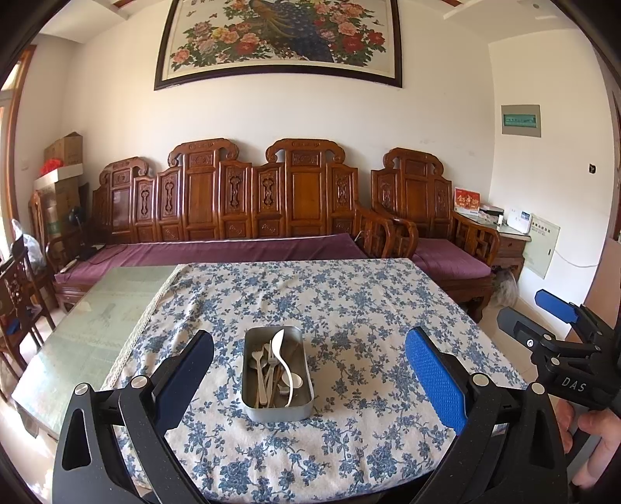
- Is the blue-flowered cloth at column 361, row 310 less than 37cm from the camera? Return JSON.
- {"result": false}
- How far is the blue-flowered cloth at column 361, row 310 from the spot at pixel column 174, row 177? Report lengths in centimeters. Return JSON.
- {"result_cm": 148.7}
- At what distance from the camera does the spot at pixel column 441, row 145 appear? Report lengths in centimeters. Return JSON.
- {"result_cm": 151.6}
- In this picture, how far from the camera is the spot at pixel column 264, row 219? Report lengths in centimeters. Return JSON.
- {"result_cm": 150.8}
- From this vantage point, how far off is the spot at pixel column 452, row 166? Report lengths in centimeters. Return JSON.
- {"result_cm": 158.5}
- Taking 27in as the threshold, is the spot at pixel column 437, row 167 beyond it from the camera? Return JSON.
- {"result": true}
